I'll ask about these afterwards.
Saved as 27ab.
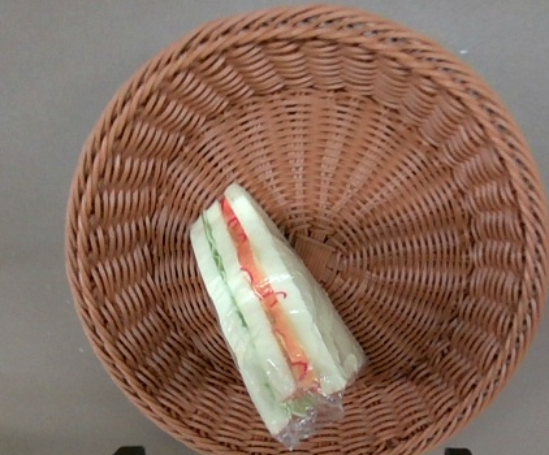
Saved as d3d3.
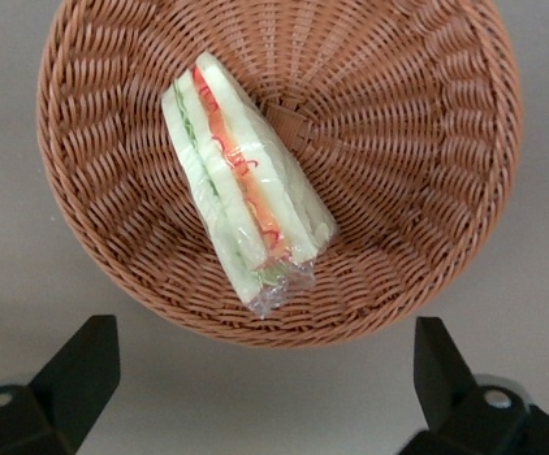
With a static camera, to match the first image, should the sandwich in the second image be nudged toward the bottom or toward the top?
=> toward the bottom
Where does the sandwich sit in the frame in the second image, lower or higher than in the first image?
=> higher
